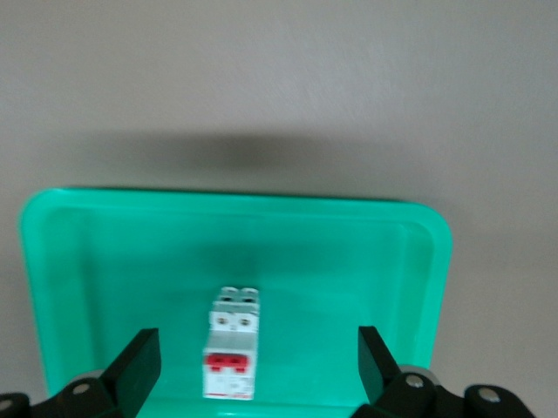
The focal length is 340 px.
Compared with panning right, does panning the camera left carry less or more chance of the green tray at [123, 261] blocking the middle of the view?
more
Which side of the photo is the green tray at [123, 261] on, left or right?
left
